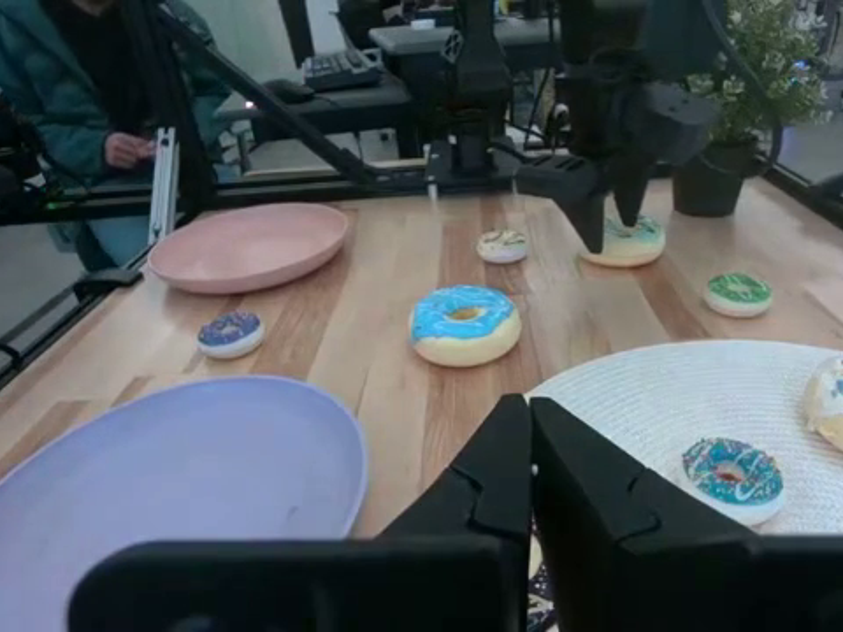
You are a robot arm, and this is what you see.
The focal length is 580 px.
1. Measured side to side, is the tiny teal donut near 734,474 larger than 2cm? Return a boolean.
True
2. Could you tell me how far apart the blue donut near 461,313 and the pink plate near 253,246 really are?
30.6cm
